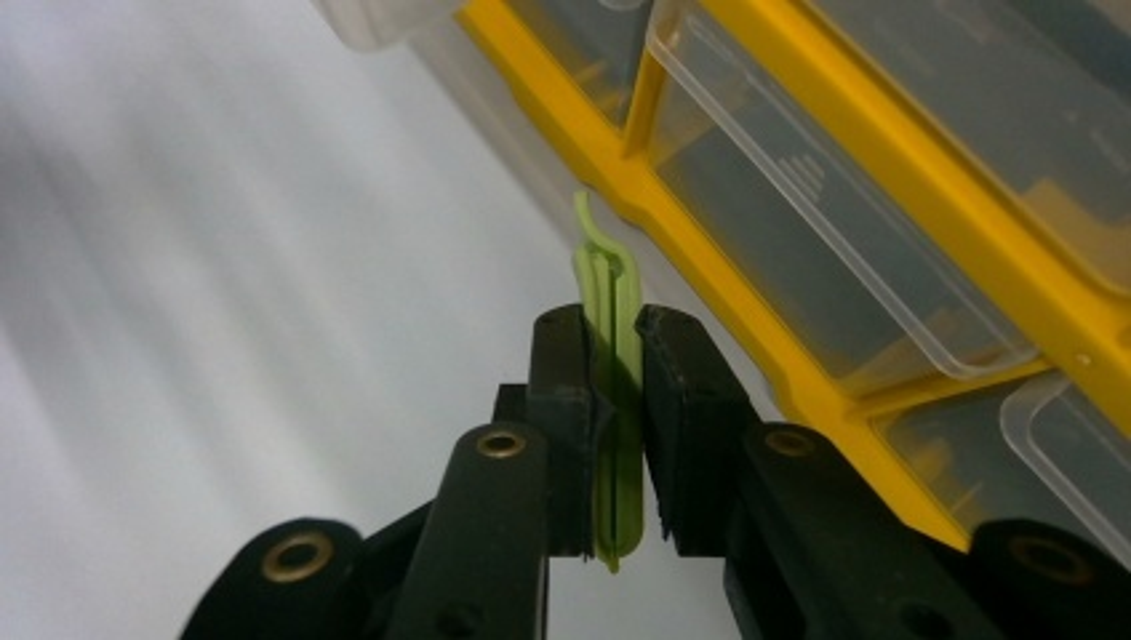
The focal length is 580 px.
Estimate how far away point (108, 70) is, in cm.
25.3
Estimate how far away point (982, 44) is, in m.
0.10
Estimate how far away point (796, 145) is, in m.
0.13
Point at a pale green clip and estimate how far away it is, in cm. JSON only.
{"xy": [606, 273], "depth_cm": 8.6}
